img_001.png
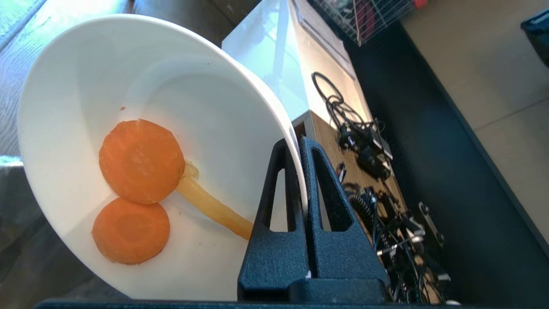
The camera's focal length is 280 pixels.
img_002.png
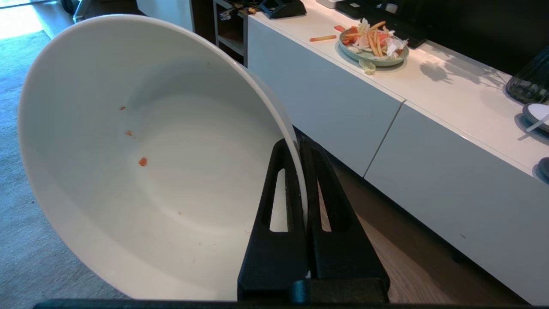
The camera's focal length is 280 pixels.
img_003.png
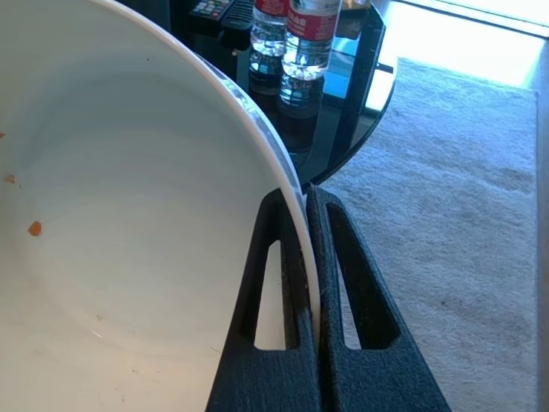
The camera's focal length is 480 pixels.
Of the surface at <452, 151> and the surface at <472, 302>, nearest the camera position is the surface at <472, 302>.
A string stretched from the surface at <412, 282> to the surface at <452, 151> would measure 465 millimeters.
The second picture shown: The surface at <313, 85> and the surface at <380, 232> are 521 millimeters apart.
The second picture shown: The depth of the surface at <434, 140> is 642 millimeters.
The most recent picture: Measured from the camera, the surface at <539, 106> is 1476 millimeters away.
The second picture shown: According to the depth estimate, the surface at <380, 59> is 735 millimeters from the camera.
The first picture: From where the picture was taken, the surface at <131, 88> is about 139 millimeters away.
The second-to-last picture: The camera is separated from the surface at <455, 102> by 673 millimeters.
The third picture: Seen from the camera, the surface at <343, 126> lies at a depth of 620 millimeters.
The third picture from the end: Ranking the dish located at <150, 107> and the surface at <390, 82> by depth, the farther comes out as the surface at <390, 82>.
